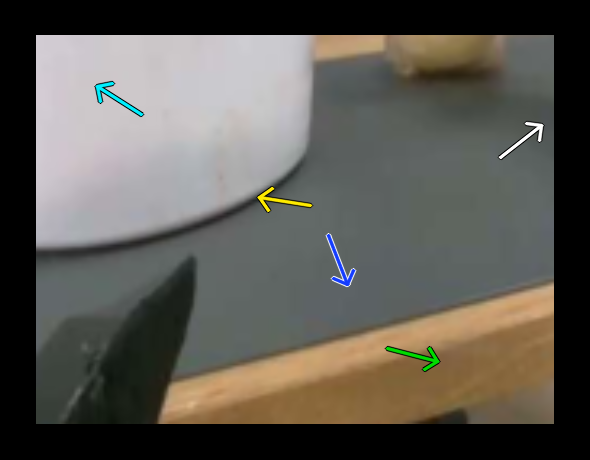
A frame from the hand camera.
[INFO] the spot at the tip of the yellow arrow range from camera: 29.2cm
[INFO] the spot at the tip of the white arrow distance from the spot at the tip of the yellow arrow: 19.0cm
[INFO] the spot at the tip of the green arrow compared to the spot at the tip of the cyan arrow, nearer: the spot at the tip of the green arrow
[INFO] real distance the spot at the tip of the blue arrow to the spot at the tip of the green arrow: 4.7cm
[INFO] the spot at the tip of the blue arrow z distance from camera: 21.6cm
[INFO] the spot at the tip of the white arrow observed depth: 33.8cm
